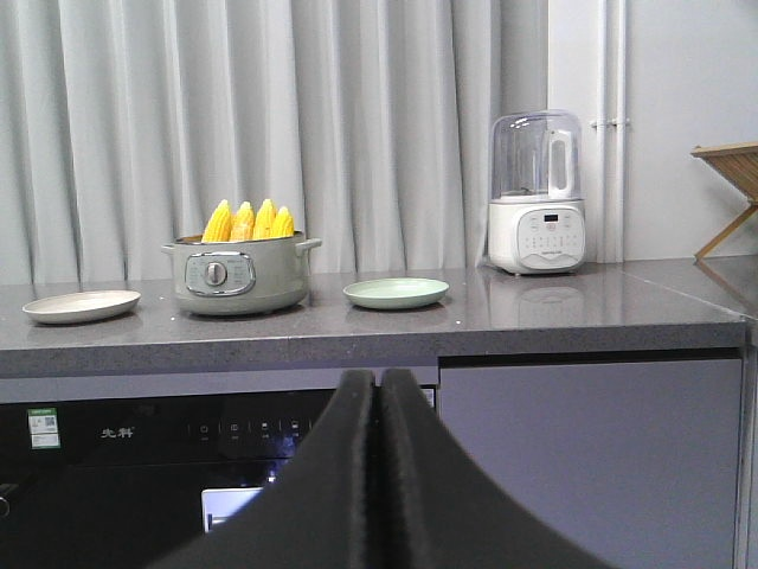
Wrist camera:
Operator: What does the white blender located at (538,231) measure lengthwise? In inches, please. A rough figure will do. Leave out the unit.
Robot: 14
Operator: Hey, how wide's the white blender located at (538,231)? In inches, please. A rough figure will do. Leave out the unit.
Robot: 8
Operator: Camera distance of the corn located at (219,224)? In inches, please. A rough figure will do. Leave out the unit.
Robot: 45
